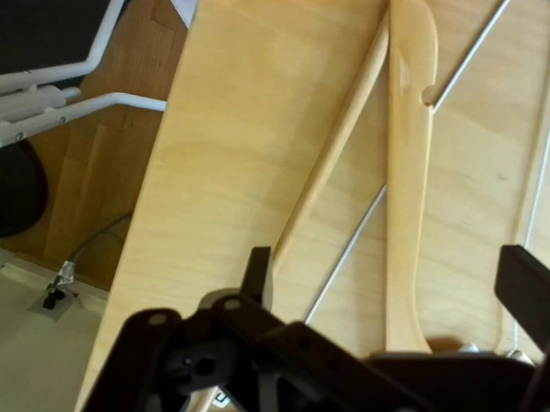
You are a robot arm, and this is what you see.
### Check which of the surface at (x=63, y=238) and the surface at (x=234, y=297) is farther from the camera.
The surface at (x=63, y=238).

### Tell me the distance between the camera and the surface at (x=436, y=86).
194 mm.

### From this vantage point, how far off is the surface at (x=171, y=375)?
100 mm.

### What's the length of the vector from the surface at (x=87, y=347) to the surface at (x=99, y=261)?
220 mm.

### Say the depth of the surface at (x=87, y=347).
1031 mm.

